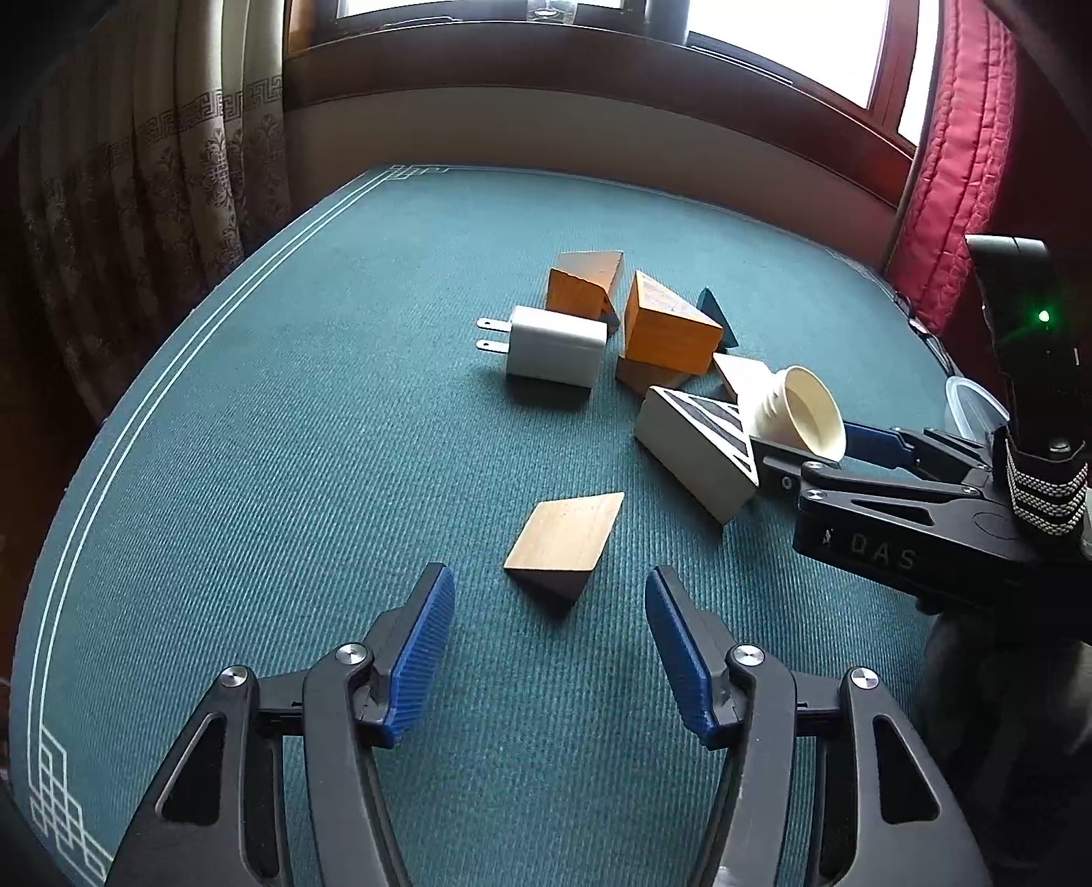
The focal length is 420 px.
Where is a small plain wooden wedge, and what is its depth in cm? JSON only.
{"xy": [564, 540], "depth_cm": 13.7}
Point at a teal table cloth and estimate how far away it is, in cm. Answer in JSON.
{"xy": [272, 443], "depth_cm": 15.7}
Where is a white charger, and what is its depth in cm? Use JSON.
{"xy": [557, 345], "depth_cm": 17.8}
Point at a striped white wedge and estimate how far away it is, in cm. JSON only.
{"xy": [696, 443], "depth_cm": 15.4}
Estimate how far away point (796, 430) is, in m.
0.153
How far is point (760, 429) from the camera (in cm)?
16.9
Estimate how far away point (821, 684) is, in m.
0.067
